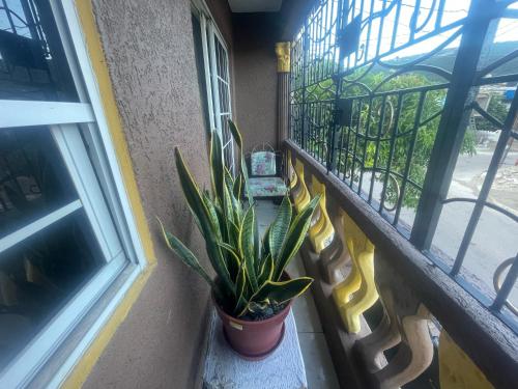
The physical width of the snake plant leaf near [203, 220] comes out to 6.4 cm.
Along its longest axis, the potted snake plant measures 87.0 cm.
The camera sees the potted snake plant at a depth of 98.6 cm.
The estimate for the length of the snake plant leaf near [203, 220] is 52.6 cm.
